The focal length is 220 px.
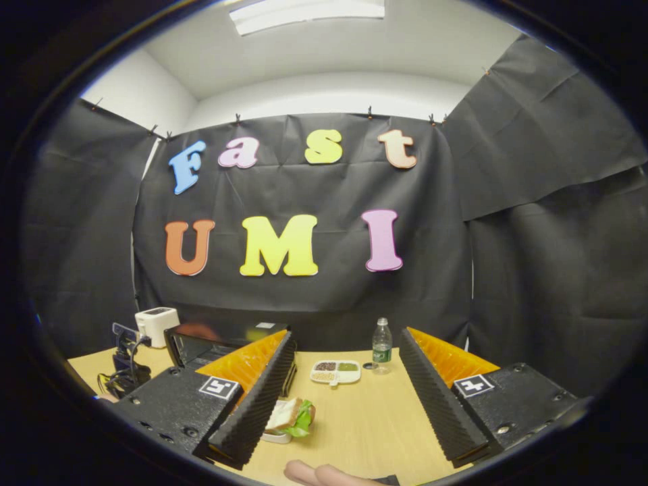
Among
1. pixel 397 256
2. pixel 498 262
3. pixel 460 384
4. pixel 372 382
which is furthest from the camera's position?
pixel 397 256

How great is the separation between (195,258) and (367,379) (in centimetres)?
89.6

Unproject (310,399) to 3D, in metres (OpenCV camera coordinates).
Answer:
(-0.048, 0.458, 0.415)

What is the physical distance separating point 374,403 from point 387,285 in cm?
56.3

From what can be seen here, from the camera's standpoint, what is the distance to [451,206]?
88.5 cm

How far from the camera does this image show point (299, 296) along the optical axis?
0.86 m

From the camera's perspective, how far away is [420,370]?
3.50 inches

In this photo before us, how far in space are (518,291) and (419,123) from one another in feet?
3.57

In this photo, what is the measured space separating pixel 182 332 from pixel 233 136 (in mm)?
1063

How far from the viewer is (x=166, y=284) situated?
2.755 feet

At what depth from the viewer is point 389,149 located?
93.3cm

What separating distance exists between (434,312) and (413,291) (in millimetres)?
155

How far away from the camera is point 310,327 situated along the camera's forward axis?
83.5 cm

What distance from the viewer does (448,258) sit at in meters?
0.85

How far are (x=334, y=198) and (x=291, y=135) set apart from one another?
17.94 inches

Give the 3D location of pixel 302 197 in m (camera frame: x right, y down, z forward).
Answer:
(-0.098, -0.225, 0.925)

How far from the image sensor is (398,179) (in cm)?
92.3

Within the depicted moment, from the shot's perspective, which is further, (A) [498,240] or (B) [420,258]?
(B) [420,258]

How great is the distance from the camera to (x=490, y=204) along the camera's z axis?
2.125ft

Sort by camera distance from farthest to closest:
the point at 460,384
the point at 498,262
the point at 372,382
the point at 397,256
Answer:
the point at 397,256
the point at 498,262
the point at 372,382
the point at 460,384

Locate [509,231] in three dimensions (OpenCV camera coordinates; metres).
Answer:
(0.656, -0.051, 0.554)

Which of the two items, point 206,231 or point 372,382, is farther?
point 206,231

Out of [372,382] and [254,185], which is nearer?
[372,382]
